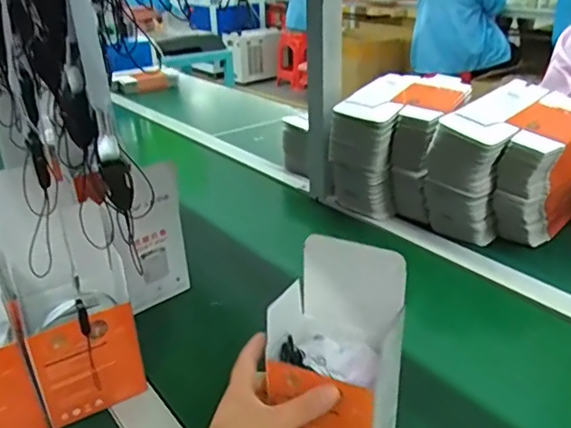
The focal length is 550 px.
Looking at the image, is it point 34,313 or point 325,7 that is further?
point 325,7

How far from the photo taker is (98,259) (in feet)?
1.671

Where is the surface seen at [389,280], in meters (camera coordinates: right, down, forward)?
(0.077, 0.049, 0.404)

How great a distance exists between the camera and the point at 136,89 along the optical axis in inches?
66.98

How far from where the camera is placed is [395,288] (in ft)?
1.325

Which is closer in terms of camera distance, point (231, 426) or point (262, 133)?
point (231, 426)

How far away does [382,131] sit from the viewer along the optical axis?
2.539ft

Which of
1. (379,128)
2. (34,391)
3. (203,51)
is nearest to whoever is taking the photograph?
(34,391)

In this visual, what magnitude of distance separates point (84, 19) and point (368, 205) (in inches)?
25.87

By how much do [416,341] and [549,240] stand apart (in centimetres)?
25.0

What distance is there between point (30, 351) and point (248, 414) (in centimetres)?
18.6

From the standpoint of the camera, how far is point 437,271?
0.848 m

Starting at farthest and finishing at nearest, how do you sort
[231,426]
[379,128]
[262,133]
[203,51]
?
[203,51] > [262,133] > [379,128] > [231,426]

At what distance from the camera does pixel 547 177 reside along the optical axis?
0.713 m

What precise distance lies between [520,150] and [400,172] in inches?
6.91

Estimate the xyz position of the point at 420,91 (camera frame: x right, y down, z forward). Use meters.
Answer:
(0.215, -0.195, 0.875)

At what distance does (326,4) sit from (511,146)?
1.051ft

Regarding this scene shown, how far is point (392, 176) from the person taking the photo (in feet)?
2.714

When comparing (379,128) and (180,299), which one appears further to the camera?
(379,128)

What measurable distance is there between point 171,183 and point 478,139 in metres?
0.387

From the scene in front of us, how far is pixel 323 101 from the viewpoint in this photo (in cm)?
83.3

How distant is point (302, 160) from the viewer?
93.6cm

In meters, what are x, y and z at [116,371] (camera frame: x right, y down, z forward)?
(-0.151, 0.140, 0.490)
